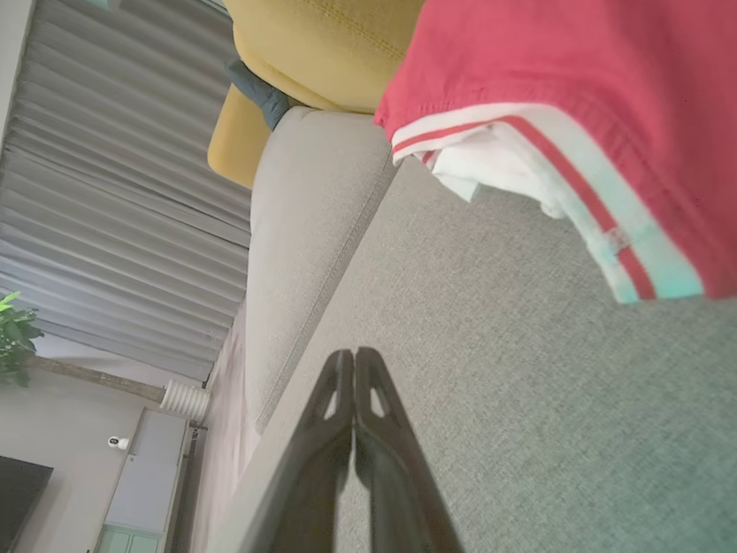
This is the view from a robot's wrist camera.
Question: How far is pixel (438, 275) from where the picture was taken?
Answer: 24.3 cm, roughly.

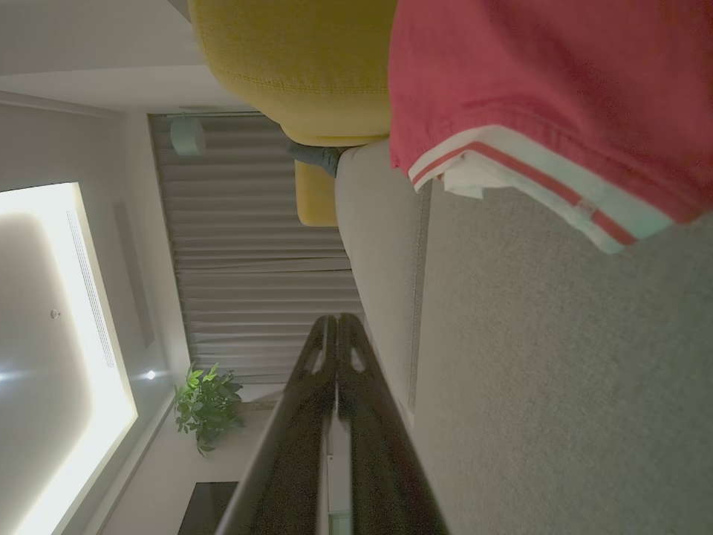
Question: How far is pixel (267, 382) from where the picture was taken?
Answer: 429.7 cm, roughly.

